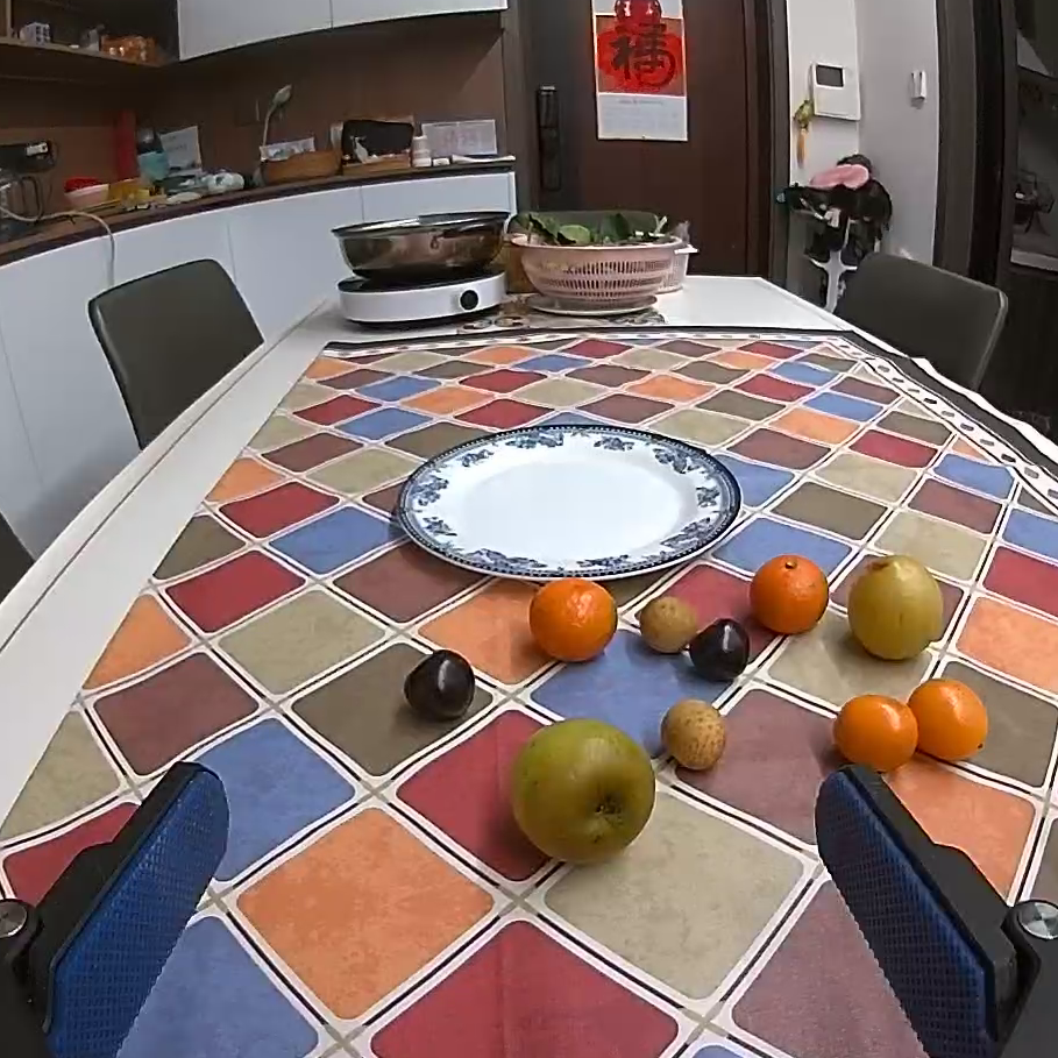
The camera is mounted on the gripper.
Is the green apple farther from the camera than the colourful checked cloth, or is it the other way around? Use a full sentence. Out of the green apple and the colourful checked cloth, the one further from the camera is the green apple.
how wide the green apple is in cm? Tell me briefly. The estimated width of the green apple is 4.7 centimeters.
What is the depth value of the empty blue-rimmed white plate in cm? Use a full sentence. The distance between the lens and the empty blue-rimmed white plate is 46.5 centimeters.
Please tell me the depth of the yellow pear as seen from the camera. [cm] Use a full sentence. From the lens, the yellow pear is about 29.5 centimeters away.
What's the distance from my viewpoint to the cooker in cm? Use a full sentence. The range from the camera to the cooker is 92.0 centimeters.
